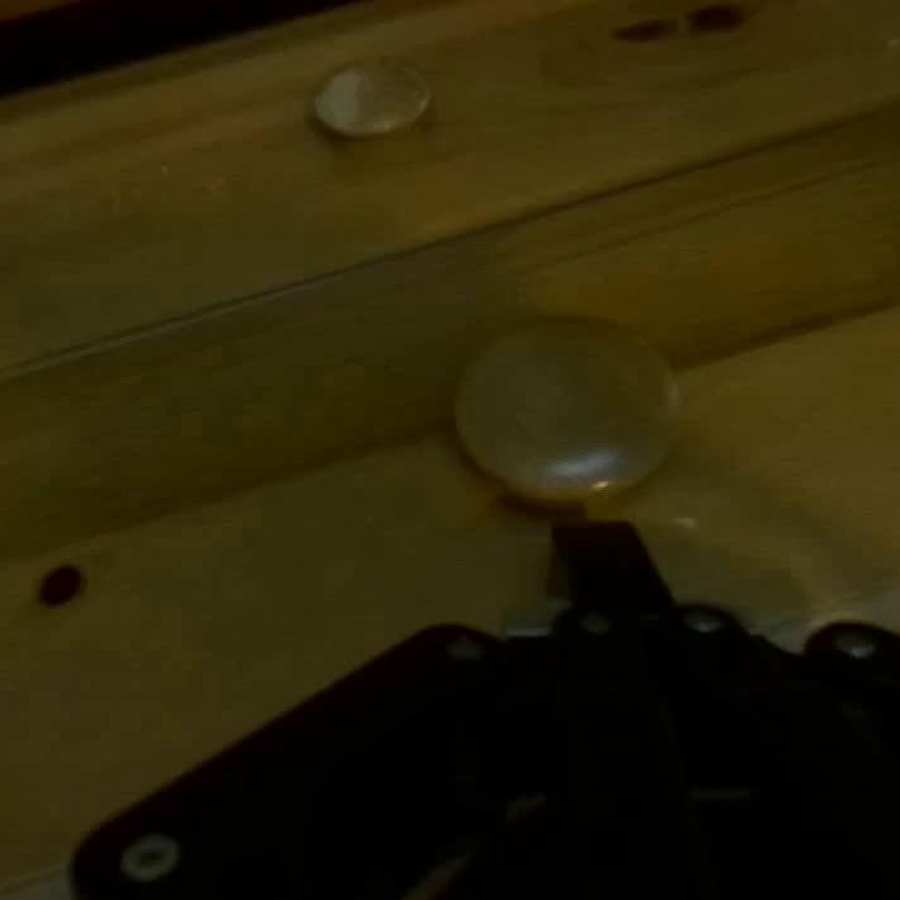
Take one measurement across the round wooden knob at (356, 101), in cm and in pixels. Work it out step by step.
Actual span ≈ 4.6 cm
Edge pixels: (315, 110), (428, 87)
Apparent span = sqrt((428 - 315)^2 + (110 - 87)^2) = 115 px
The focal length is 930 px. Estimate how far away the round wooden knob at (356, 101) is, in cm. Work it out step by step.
Distance = focal length * actual span / apparent span = 930 * 4.6 / 115 = 37.2 cm
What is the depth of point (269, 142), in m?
0.372
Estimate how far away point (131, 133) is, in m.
0.385
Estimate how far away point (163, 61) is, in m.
0.412
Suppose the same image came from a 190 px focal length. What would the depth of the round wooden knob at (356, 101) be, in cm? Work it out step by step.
Distance = focal length * actual span / apparent span = 190 * 4.6 / 115 = 7.6 cm
